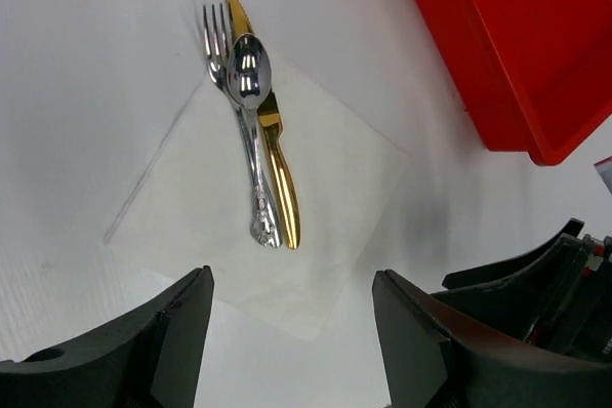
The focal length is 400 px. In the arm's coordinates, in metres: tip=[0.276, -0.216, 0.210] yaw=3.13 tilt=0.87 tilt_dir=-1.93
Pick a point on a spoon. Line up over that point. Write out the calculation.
Spoon: pixel (249, 65)
Going straight down, the gripper lands at: (206, 237)
Gap right in the picture ≈ 0.027 m
Gap up in the picture ≈ 0.131 m
Picture right, in the arm's axes = (cos(yaw), sin(yaw)) = (cos(3.13), sin(3.13)) = (-1.000, 0.012)
Picture up, in the arm's axes = (-sin(yaw), cos(yaw)) = (-0.012, -1.000)
Move = gap right · picture right + gap up · picture up = 0.027 · (-1.000, 0.012) + 0.131 · (-0.012, -1.000) = (-0.029, -0.131) m
Goal = tip + move = (0.276, -0.216) + (-0.029, -0.131) = (0.247, -0.347) m
Length of the move = √((-0.029)² + (-0.131)²) = 0.134 m
Lined up before moving (within 0.02 m)? 0.134 ≥ 0.02, so no
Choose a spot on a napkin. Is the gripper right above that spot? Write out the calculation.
Napkin: pixel (182, 219)
Going straight down, the gripper lands at: (206, 237)
Gap right in the picture ≈ -0.018 m
Gap up in the picture ≈ 0.015 m
Picture right, in the arm's axes = (cos(yaw), sin(yaw)) = (cos(3.13), sin(3.13)) = (-1.000, 0.012)
Picture up, in the arm's axes = (-sin(yaw), cos(yaw)) = (-0.012, -1.000)
Move = gap right · picture right + gap up · picture up = -0.018 · (-1.000, 0.012) + 0.015 · (-0.012, -1.000) = (0.018, -0.015) m
Goal = tip + move = (0.276, -0.216) + (0.018, -0.015) = (0.294, -0.231) m
Length of the move = √(0.018² + (-0.015)²) = 0.023 m
Lined up (within 0.02 m)? 0.023 ≥ 0.02, so no
